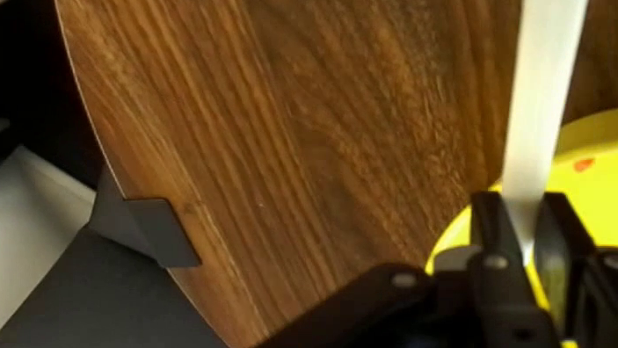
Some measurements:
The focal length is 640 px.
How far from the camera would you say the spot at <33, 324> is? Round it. approx. 143 cm
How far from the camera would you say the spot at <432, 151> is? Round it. approx. 29 cm
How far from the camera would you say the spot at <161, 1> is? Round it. approx. 28 cm
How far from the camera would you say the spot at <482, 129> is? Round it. approx. 27 cm
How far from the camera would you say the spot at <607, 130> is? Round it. approx. 21 cm
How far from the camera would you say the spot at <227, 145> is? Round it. approx. 32 cm
